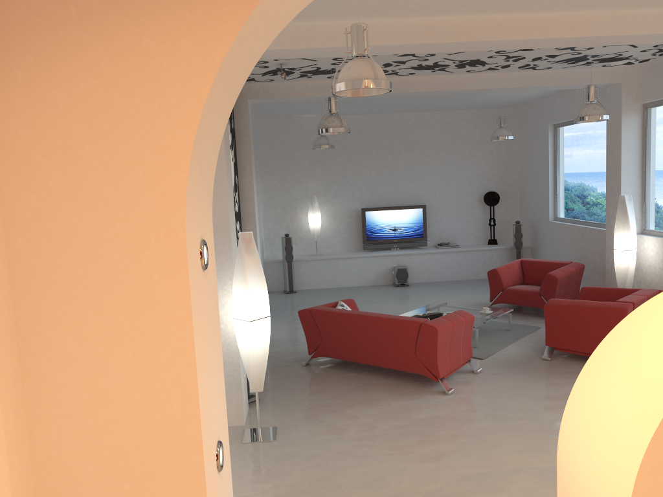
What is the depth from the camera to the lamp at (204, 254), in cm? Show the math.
Edge pixels: (204, 239), (203, 270)
Actual size across the view ≈ 10.2 cm
Apparent size = sqrt((204 - 203)^2 + (270 - 239)^2) = 31 px
Focal length ≈ 570 px
Distance from the camera = focal length * actual size / apparent size = 570 * 10.2 / 31 = 187.5 cm
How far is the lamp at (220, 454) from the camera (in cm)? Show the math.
Edge pixels: (219, 440), (219, 472)
Actual size across the view ≈ 10.9 cm
Apparent size = 472 - 440 = 32 px
Distance from the camera = focal length * actual size / apparent size = 570 * 10.9 / 32 = 194.2 cm
